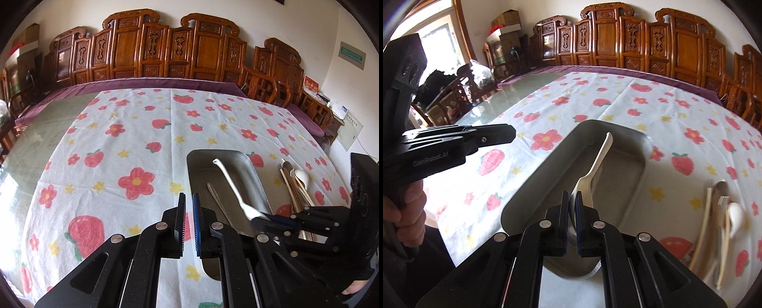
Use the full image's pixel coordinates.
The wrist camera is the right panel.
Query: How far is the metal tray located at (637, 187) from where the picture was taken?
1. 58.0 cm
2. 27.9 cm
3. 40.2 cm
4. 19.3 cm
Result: 4
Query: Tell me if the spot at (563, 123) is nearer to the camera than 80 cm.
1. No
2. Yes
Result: 2
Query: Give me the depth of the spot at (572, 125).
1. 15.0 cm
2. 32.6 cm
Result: 2
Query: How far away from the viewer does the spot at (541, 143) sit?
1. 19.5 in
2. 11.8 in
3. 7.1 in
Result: 2
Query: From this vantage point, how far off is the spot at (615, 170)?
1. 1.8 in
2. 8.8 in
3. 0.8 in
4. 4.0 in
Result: 2
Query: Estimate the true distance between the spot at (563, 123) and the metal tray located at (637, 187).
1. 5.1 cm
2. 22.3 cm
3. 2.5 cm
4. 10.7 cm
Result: 2
